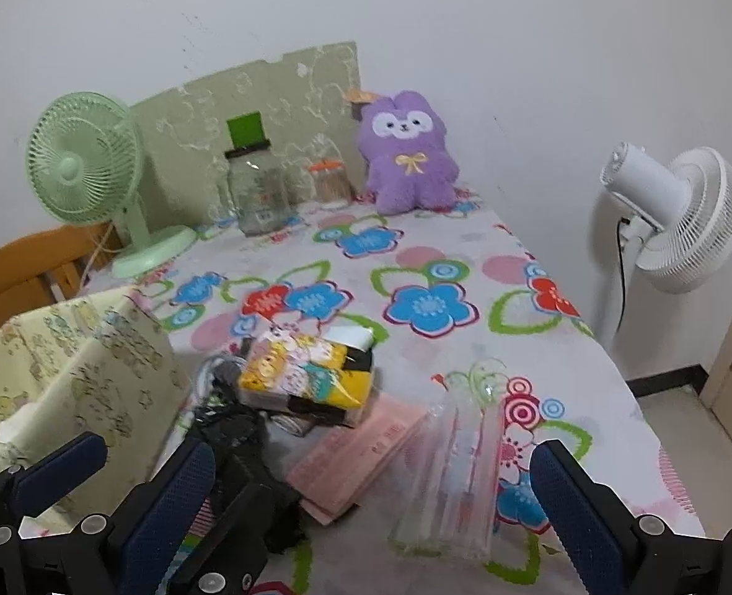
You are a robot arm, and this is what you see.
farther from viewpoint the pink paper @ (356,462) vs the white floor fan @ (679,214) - The white floor fan
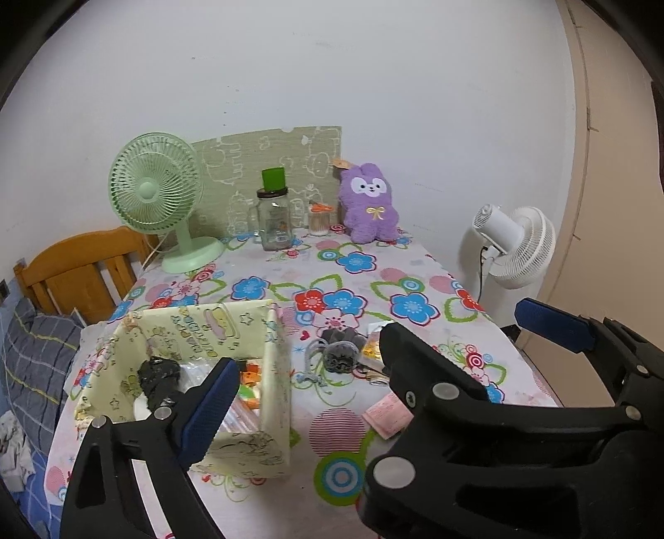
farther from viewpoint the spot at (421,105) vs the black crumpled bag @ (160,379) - The spot at (421,105)
